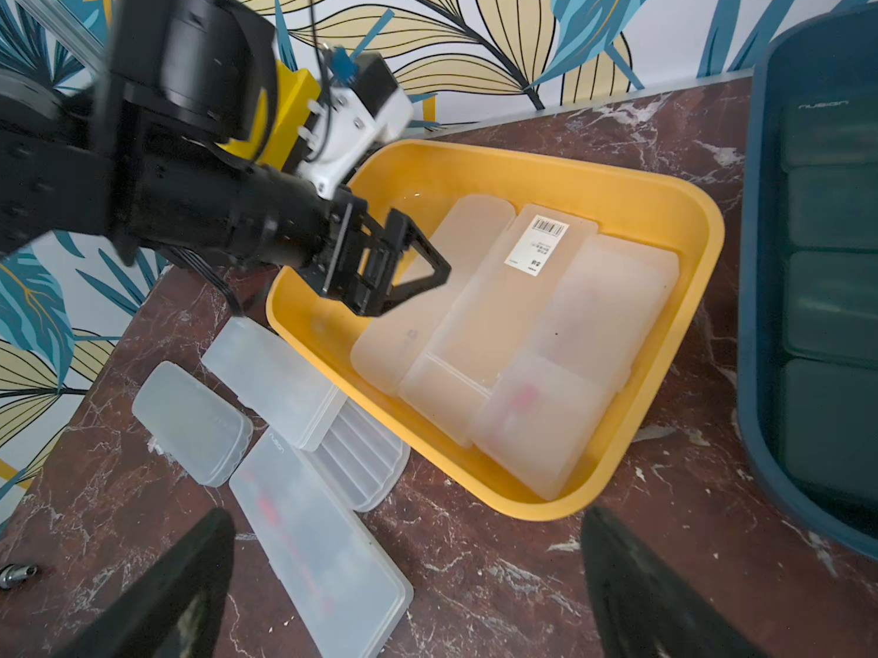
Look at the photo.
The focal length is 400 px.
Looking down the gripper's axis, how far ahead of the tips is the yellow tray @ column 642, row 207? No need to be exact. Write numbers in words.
Twenty-four centimetres
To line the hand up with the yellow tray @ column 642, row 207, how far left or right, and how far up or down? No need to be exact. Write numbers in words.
Right by eighteen centimetres and up by one centimetre
